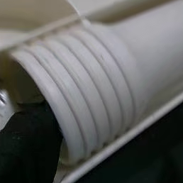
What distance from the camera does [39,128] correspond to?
0.258ft

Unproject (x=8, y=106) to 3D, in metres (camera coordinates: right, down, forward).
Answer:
(-0.027, 0.005, 0.100)

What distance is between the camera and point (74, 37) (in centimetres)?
9.7

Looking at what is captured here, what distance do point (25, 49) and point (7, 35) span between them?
5.6 centimetres

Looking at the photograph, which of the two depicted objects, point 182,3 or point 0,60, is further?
point 182,3

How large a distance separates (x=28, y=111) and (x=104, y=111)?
22mm

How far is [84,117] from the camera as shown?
0.280 feet

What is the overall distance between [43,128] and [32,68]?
18 millimetres

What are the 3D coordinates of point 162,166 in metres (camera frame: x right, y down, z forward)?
(0.039, 0.041, 0.157)

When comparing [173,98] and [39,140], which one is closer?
[39,140]

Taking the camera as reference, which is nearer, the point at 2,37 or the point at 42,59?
the point at 42,59

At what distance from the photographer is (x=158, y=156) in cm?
15.7

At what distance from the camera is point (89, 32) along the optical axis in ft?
0.327

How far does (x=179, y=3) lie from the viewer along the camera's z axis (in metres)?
0.129

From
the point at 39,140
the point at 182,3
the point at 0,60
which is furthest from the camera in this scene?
the point at 182,3

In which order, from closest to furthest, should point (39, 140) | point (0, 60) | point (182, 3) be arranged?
point (39, 140)
point (0, 60)
point (182, 3)

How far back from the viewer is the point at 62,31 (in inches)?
3.93

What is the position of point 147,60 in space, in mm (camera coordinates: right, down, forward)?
(20, -11, 103)

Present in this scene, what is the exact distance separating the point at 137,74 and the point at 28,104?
35mm

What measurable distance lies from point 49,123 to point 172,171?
0.101 m

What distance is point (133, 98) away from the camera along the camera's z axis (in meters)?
0.097

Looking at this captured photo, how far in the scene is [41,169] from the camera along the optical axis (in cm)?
8.0

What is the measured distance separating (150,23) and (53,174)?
0.070 meters
